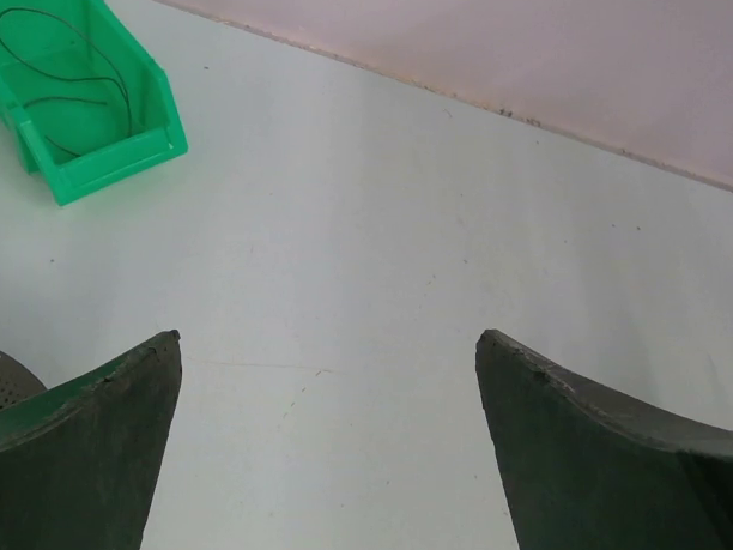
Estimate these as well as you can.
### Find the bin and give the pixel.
(x=110, y=165)

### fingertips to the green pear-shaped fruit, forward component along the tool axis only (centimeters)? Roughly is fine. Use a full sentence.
I'd need a view that shows the green pear-shaped fruit, and this one doesn't.

